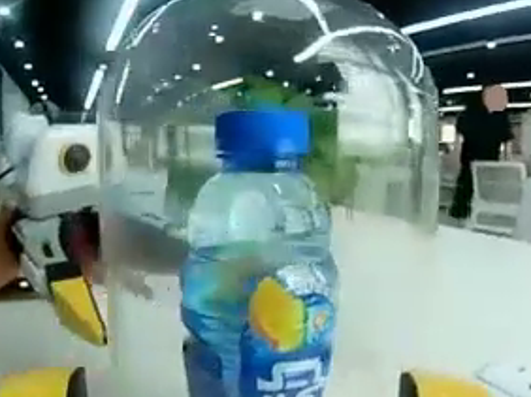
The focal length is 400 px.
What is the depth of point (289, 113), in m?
0.154
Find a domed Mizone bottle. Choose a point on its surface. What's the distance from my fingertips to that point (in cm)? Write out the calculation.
Where the fingertips would meet: pixel (278, 347), depth ≈ 12.8 cm
Domed Mizone bottle: pixel (260, 303), depth ≈ 14.4 cm
Forward = object depth − fingertip depth = 14.4 − 12.8 = 1.6 cm
Right of the fingertips ≈ -0.5 cm
Down from the fingertips ≈ -1.1 cm
Straight-line distance = √(forward² + right² + down²) = √(1.6² + (-0.5)² + (-1.1)²) = 2.0 cm
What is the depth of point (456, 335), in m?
0.394
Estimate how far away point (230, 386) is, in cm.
15.2
